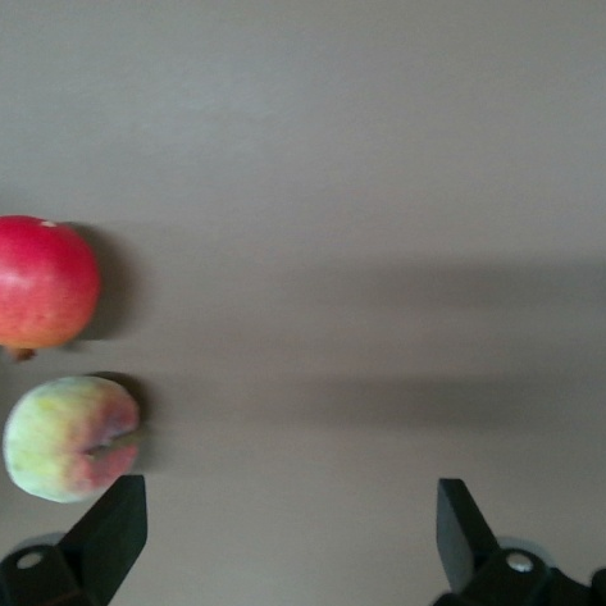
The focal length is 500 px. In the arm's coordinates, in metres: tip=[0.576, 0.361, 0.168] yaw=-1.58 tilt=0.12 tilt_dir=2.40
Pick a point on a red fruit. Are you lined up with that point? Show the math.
Red fruit: at (24, 281)
Going straight down, the gripper lands at: (330, 347)
Gap right in the image ~ -0.157 m
Gap up in the image ~ 0.055 m
Image right, in the arm's axes = (cos(yaw), sin(yaw)) = (cos(-1.58), sin(-1.58)) = (-0.009, -1.000)
Image up, in the arm's axes = (-sin(yaw), cos(yaw)) = (1.000, -0.009)
Move = gap right * image right + gap up * image up = -0.157 * (-0.009, -1.000) + 0.055 * (1.000, -0.009) = (0.056, 0.157) m
New position = tip + move = (0.576, 0.361) + (0.056, 0.157) = (0.632, 0.518) m
Distance to move = sqrt(0.056**2 + 0.157**2) = 0.167 m
Lined up (within 0.02 m)? 0.167 >= 0.02, so no
